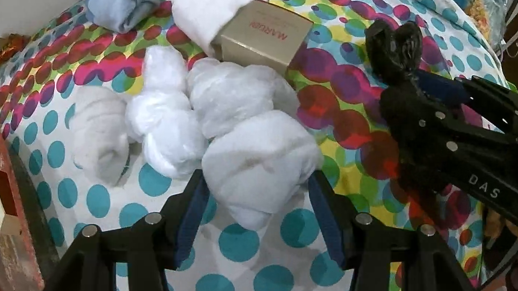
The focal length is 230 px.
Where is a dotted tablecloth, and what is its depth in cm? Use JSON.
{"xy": [262, 264], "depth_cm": 11.5}
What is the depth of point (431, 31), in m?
0.204
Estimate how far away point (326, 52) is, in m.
0.179
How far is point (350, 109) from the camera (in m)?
0.158
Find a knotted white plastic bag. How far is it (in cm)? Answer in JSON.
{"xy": [259, 154], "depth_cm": 9.9}
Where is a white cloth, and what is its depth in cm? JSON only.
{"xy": [206, 2], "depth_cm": 14.2}
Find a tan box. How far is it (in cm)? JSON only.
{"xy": [266, 36], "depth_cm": 12.7}
